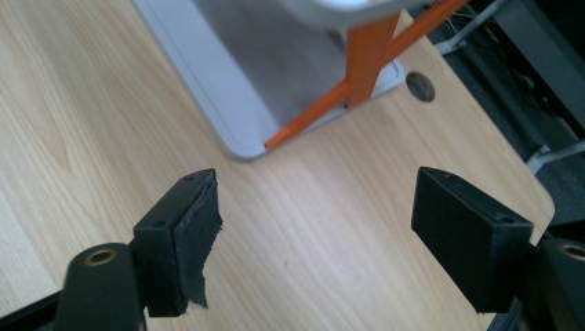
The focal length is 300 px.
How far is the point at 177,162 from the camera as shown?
248mm

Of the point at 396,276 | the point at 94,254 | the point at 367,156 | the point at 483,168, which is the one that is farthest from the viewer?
the point at 483,168

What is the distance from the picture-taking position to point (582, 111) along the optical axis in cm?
143.6

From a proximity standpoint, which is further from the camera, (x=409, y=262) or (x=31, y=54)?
(x=409, y=262)

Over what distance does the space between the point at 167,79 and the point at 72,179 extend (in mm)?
114

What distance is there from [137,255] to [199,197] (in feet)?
0.069

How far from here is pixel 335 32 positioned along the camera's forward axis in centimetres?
35.2

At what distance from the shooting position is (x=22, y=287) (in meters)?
0.188

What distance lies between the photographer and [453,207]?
0.259 feet

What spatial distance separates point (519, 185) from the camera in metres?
0.393

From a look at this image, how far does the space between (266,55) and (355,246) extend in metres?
0.209

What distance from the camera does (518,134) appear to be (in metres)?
1.676

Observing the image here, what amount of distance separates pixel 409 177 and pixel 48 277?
32.9 cm

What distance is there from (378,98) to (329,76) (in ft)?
0.245

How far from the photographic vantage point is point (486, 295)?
69 mm

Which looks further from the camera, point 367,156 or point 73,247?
point 367,156

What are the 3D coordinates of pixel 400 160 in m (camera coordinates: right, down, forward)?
(0.125, -0.007, 0.340)

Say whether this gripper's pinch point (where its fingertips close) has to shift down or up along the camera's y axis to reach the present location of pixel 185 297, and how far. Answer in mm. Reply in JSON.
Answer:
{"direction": "down", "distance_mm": 22}

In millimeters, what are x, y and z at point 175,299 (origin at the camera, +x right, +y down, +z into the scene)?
(-26, 30, 68)

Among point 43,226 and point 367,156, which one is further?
point 367,156

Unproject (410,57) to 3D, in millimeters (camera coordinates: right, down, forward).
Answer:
(165, -152, 413)

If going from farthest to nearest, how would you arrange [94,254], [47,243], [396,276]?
[396,276] → [47,243] → [94,254]

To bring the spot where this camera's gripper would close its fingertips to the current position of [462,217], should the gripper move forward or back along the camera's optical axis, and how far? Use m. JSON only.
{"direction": "back", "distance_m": 0.037}

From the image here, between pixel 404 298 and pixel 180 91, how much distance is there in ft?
0.937

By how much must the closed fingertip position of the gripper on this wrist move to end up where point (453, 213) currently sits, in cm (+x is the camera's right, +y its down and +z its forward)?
(3.4, 0.4, -3.3)

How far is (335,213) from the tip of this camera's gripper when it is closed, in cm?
18.2

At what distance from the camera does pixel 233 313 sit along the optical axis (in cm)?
22.7
